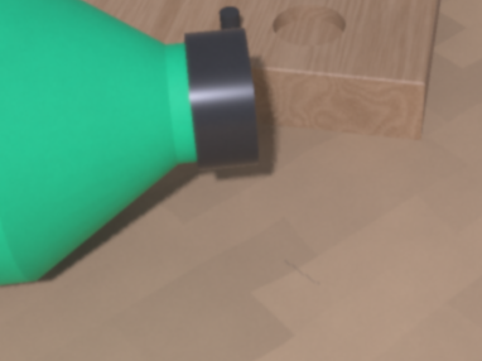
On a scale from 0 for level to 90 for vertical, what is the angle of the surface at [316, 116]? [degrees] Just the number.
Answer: 90
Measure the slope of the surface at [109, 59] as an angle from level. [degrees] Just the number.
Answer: 40
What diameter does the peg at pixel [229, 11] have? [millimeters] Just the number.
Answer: 5
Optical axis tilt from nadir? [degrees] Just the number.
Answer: 47
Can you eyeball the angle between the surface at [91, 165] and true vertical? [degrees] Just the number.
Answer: 10
